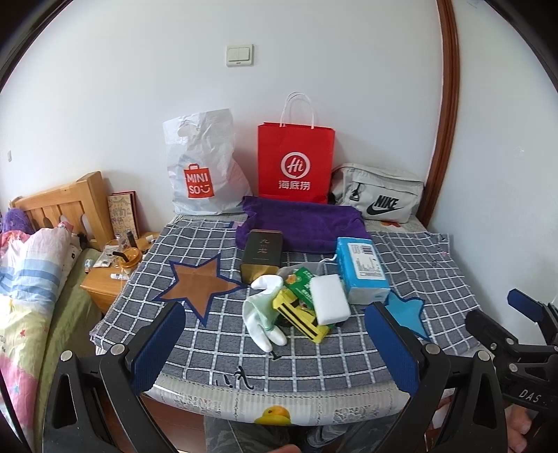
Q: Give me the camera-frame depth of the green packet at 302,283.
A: about 39.5 cm
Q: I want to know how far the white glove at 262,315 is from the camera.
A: about 33.9 cm
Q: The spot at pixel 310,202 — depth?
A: about 68.3 cm
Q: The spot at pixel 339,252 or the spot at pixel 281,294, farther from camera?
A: the spot at pixel 339,252
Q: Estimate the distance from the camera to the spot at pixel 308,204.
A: about 68.1 cm
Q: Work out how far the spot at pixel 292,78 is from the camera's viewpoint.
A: about 55.5 cm
